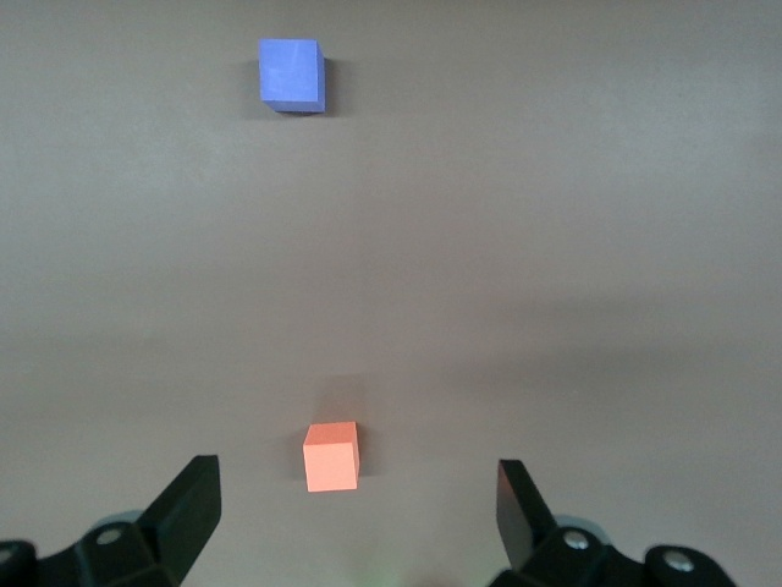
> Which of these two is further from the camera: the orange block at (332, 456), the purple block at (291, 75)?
The orange block.
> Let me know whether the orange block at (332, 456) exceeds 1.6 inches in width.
Yes.
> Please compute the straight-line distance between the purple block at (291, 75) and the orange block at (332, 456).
17 inches.
